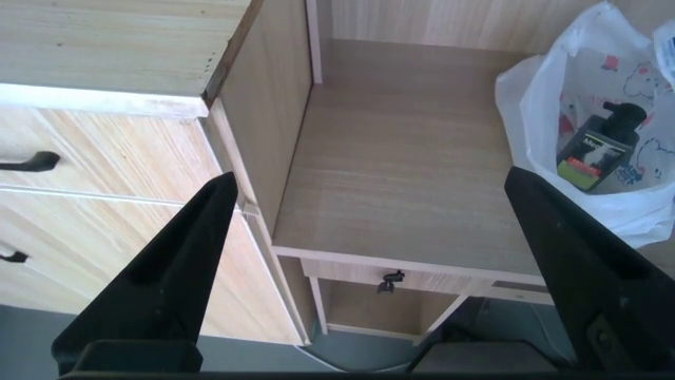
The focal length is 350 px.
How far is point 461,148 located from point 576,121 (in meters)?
0.200

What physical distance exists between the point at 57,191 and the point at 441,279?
495 millimetres

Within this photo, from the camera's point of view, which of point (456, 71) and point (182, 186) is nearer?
point (182, 186)

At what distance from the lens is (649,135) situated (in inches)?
18.46

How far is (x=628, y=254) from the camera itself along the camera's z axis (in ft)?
0.274

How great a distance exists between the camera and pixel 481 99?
24.24 inches

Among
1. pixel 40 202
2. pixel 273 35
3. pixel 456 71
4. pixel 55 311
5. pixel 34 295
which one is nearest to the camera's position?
pixel 273 35

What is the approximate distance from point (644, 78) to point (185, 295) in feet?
2.219

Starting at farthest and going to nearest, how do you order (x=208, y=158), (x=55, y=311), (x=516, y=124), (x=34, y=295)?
(x=55, y=311)
(x=34, y=295)
(x=516, y=124)
(x=208, y=158)

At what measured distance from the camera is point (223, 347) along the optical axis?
1047 mm

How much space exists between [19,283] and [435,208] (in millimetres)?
975

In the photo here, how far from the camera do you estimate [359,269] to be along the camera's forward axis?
0.506 m

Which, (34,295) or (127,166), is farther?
(34,295)

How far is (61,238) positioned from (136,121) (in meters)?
0.347

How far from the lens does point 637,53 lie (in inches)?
20.60

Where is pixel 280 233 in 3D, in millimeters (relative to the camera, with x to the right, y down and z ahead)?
(-74, 49, 470)

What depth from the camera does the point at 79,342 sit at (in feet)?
0.225

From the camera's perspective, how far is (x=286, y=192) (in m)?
0.504

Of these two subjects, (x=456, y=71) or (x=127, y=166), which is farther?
(x=456, y=71)

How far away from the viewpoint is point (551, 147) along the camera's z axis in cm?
47.9

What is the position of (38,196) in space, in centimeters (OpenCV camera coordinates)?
(-33.2, 0.0, 39.1)

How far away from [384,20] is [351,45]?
78 millimetres

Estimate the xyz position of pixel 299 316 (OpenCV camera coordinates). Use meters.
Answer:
(-0.079, 0.256, 0.755)
